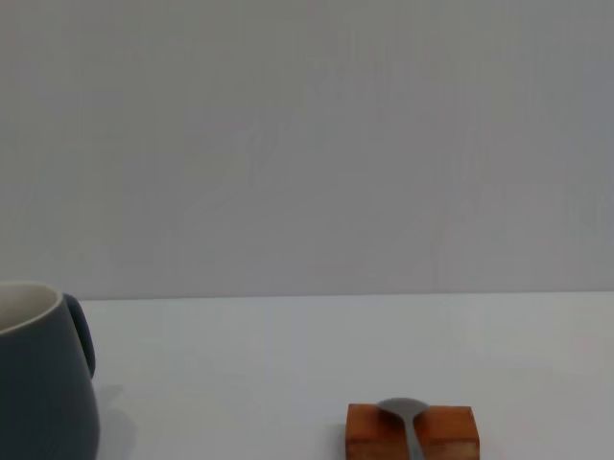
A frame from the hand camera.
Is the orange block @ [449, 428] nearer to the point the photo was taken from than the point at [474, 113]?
Yes
